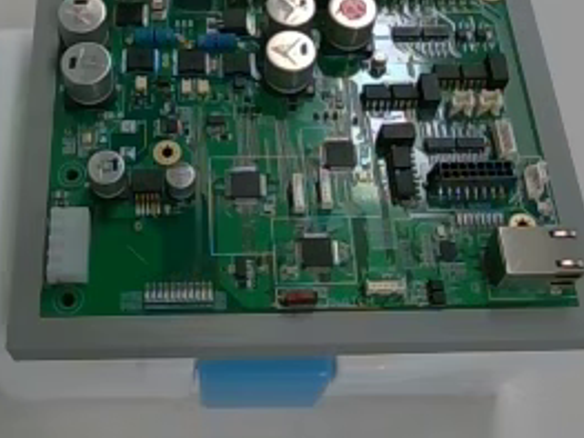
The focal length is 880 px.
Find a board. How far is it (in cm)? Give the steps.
Pixel: (411, 165)
Opposite edges: (52, 143), (538, 138)
Size in the image = sqrt((538 - 52)^2 + (143 - 138)^2) = 486 px
Real size ≈ 17.0 cm
Distance from the camera = focal length * real size / size in the image = 880 * 17.0 / 486 = 30.8 cm
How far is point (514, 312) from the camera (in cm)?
27.6
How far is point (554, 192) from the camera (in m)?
0.293
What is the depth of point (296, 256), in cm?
28.5
